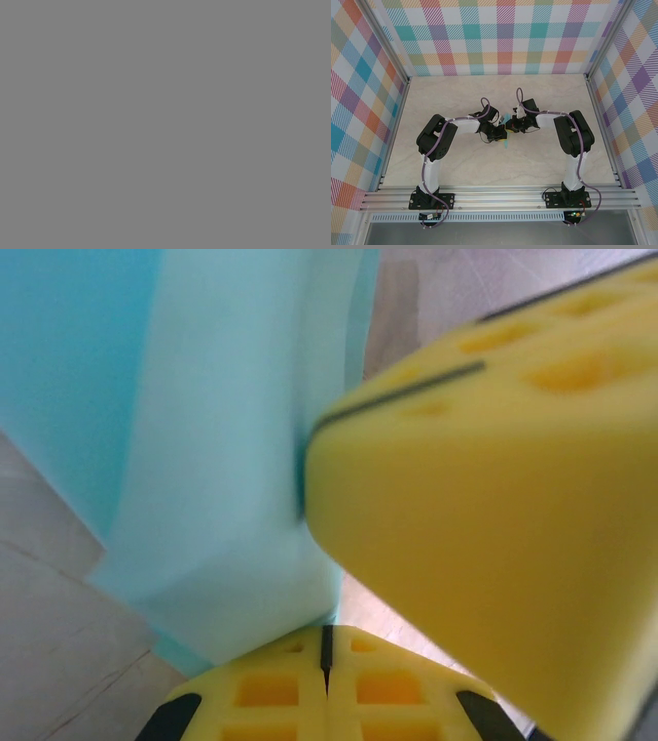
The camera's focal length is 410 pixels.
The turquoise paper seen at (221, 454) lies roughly 5.6 centimeters from the fingertips.
